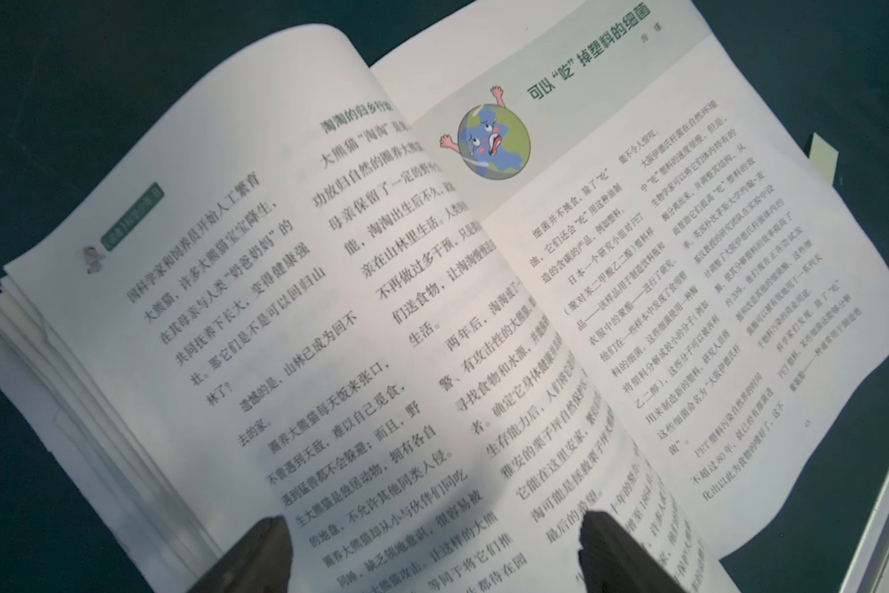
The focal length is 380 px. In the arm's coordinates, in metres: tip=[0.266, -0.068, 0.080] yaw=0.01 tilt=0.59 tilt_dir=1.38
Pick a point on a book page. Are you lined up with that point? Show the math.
Book page: at (705, 272)
Going straight down, the gripper lands at: (426, 461)
Error right in the image ~ 0.139 m
Error up in the image ~ 0.066 m
Image right, in the arm's axes = (cos(yaw), sin(yaw)) = (cos(0.01), sin(0.01)) = (1.000, 0.010)
Image up, in the arm's axes = (-sin(yaw), cos(yaw)) = (-0.010, 1.000)
Move = error right * image right + error up * image up = 0.139 * (1.000, 0.010) + 0.066 * (-0.010, 1.000) = (0.138, 0.067) m
New position = tip + move = (0.266, -0.068) + (0.138, 0.067) = (0.404, -0.001) m
Distance to move = sqrt(0.138**2 + 0.067**2) = 0.153 m
Lined up (within 0.02 m)? 0.153 >= 0.02, so no
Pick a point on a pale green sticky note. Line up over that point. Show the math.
Pale green sticky note: at (822, 152)
Going straight down, the gripper lands at: (426, 461)
Error right in the image ~ 0.214 m
Error up in the image ~ 0.128 m
Image right, in the arm's axes = (cos(yaw), sin(yaw)) = (cos(0.01), sin(0.01)) = (1.000, 0.010)
Image up, in the arm's axes = (-sin(yaw), cos(yaw)) = (-0.010, 1.000)
Move = error right * image right + error up * image up = 0.214 * (1.000, 0.010) + 0.128 * (-0.010, 1.000) = (0.213, 0.130) m
New position = tip + move = (0.266, -0.068) + (0.213, 0.130) = (0.479, 0.062) m
Distance to move = sqrt(0.213**2 + 0.130**2) = 0.250 m
Lined up before moving (within 0.02 m)? 0.250 >= 0.02, so no
